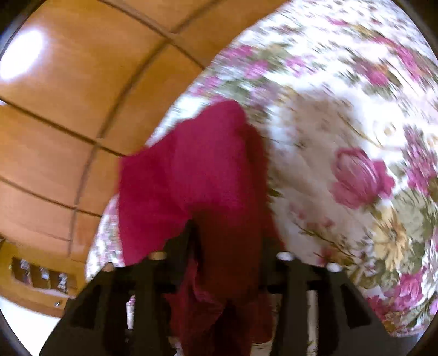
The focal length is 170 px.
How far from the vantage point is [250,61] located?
0.252 metres

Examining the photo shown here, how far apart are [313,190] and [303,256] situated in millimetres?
59

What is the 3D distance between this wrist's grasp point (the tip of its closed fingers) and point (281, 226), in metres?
0.058

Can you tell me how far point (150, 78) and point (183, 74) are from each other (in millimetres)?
90

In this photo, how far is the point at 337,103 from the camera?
140mm

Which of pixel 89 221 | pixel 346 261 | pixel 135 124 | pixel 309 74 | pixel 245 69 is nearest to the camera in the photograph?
pixel 346 261

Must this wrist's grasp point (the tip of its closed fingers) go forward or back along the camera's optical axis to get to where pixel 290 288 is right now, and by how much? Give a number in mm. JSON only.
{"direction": "back", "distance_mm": 73}

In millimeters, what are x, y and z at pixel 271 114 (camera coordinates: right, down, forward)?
(64, -87, 194)

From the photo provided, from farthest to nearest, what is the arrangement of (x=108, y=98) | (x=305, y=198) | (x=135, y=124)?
(x=135, y=124), (x=108, y=98), (x=305, y=198)

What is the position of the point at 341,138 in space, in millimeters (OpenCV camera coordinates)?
(119, -45, 131)

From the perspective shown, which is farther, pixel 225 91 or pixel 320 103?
pixel 225 91

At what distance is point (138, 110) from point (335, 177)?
18.72 inches

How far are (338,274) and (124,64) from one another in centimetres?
50.7

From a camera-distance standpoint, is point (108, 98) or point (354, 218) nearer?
point (354, 218)

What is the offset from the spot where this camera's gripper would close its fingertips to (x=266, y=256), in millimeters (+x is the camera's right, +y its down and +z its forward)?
(24, 3, -45)

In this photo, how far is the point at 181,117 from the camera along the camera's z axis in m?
0.324

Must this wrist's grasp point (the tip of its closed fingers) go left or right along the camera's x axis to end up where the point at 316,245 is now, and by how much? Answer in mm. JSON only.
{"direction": "right", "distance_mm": 80}

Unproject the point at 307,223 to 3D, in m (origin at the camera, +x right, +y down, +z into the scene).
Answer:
(0.076, 0.034, 0.132)

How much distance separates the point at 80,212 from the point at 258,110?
2.487 feet

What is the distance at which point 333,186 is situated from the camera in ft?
0.414

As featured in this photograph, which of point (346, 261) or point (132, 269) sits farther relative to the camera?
point (346, 261)

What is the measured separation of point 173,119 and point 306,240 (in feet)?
1.102

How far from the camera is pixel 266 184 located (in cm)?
16.5

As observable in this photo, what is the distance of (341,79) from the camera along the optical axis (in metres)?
0.139

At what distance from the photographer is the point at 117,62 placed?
0.915 feet

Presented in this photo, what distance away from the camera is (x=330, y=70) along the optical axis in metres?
0.152

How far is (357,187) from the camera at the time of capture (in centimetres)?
11.1
